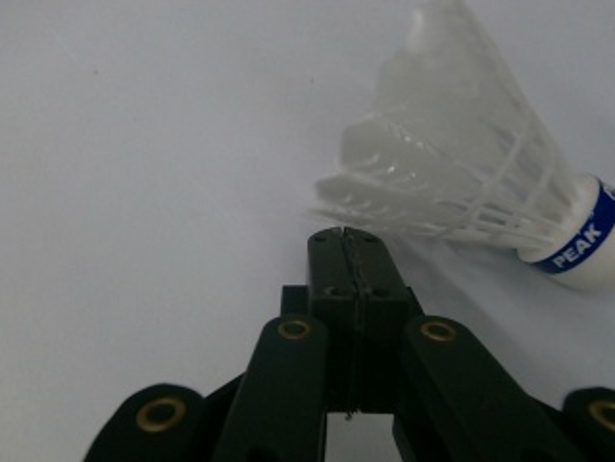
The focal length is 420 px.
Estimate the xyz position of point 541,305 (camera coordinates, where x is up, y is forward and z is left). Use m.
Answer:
(-0.020, 0.113, -0.063)

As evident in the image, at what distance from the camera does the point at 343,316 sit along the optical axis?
7.7 centimetres

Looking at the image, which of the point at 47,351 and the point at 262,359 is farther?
the point at 47,351

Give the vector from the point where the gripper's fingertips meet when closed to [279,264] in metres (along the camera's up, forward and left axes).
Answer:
(-0.003, 0.010, 0.015)

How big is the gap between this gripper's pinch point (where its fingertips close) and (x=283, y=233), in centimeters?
2.0

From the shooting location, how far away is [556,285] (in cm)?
10.8

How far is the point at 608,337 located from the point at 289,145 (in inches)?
4.12

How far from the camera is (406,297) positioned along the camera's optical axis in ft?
0.25

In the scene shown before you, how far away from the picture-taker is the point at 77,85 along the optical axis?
0.523 ft

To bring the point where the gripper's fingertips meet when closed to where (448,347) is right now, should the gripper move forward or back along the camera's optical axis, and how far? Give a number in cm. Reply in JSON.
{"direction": "back", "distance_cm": 4.6}

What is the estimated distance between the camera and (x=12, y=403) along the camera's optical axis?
120 mm

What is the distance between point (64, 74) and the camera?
163mm

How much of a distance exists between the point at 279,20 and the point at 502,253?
118 mm

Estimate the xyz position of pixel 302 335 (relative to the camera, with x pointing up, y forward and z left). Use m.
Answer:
(-0.017, 0.069, 0.001)

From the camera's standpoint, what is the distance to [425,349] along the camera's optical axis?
0.217 feet

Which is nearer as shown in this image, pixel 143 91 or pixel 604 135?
pixel 604 135

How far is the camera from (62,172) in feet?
0.48

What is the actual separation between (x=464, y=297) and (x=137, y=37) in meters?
0.15

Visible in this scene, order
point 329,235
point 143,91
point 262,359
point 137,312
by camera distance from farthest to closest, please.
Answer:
1. point 143,91
2. point 137,312
3. point 329,235
4. point 262,359

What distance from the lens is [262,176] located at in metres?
0.13

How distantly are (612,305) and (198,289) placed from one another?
11.4 cm

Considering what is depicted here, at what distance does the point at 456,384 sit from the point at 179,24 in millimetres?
164

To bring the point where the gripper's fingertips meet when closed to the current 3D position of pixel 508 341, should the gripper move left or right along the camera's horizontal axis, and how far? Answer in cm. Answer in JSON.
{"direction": "right", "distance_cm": 4.6}

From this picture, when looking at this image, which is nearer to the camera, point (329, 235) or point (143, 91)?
point (329, 235)

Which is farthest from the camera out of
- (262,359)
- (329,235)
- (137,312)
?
(137,312)

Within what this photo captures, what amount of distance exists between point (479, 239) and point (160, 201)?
0.10 metres

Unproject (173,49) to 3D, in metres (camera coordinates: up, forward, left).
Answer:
(0.070, 0.159, 0.052)
